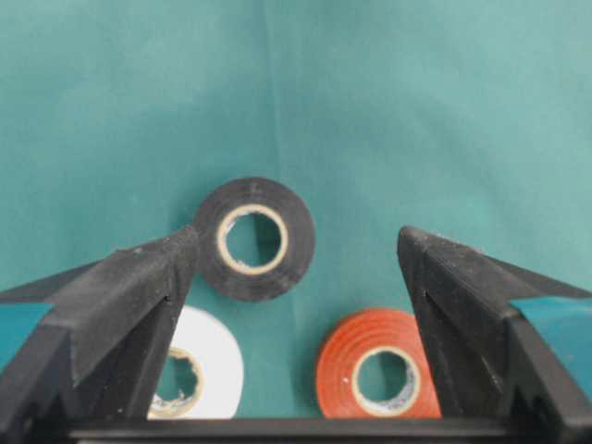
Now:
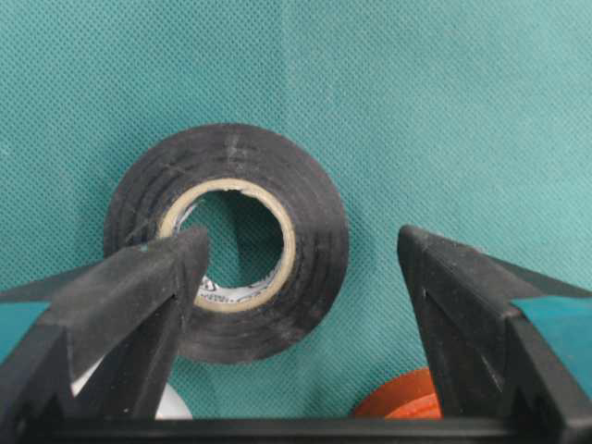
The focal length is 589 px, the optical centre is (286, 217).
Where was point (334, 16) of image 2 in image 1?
[304, 118]
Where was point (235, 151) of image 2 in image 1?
[254, 190]
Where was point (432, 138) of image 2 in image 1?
[361, 179]
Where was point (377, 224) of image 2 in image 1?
[334, 227]
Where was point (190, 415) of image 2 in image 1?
[235, 335]
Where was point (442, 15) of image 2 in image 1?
[361, 115]
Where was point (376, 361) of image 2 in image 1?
[337, 304]
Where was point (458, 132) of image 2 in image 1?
[374, 176]
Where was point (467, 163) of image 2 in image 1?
[381, 192]
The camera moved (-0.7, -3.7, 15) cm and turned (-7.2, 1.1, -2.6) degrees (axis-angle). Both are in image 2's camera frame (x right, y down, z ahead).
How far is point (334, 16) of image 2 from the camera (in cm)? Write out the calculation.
Same point in image 1: (304, 118)
Lens distortion: small
With the camera's turn undone = (304, 118) rotated by (7.2, -1.1, 2.6) degrees = (299, 41)
Disparity in x = 299 - 334 = -35 px
Pixels from centre = 299 - 286 = 13 px
Depth = (focal length * move right - pixels from centre * move ahead) / disparity = (589 * (-0.7) - 13 * 15) / (-35) = (-412.3 - 195) / (-35) = -607.3 / (-35) = 17.4 cm
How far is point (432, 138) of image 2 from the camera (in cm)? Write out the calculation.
Same point in image 1: (361, 179)
Lens distortion: small
With the camera's turn undone = (361, 179) rotated by (7.2, -1.1, 2.6) degrees = (354, 107)
Disparity in x = 354 - 432 = -78 px
Pixels from centre = 354 - 286 = 68 px
Depth = (focal length * move right - pixels from centre * move ahead) / disparity = (589 * (-0.7) - 68 * 15) / (-78) = (-412.3 - 1020) / (-78) = -1432.3 / (-78) = 18.4 cm
